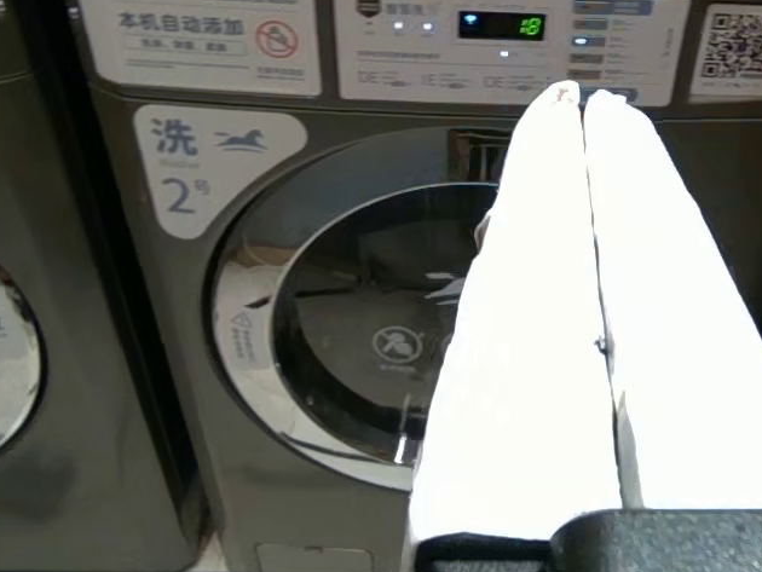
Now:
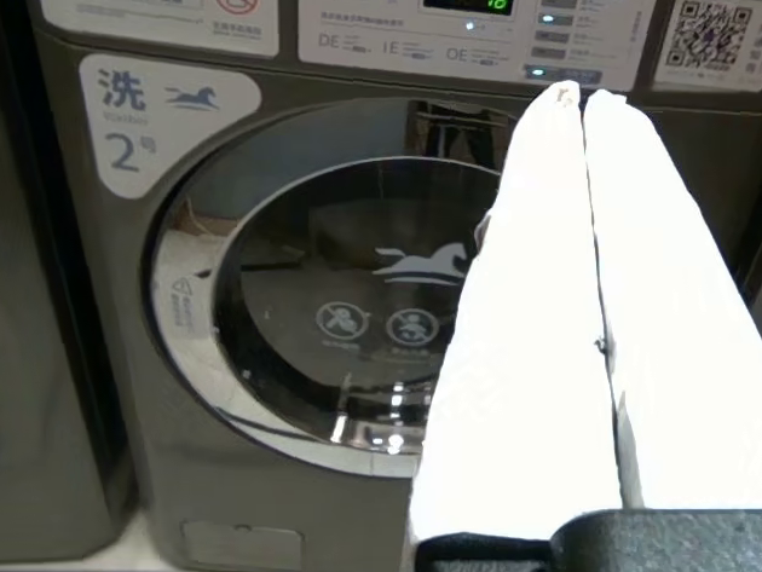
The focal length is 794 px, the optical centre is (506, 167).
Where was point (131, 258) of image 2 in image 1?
[192, 294]
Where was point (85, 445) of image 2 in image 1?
[158, 475]
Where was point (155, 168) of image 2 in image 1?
[210, 209]
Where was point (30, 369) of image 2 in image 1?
[103, 405]
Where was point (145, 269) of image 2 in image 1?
[206, 304]
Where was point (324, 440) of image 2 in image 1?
[387, 461]
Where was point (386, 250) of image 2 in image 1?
[436, 275]
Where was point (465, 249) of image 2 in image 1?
hidden
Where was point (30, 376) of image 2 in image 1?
[103, 412]
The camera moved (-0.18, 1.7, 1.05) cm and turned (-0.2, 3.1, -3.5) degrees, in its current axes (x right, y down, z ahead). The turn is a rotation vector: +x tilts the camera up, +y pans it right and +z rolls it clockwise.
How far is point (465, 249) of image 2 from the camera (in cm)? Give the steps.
Match in image 1: hidden, so can't triangulate
Depth ≈ 80.9 cm
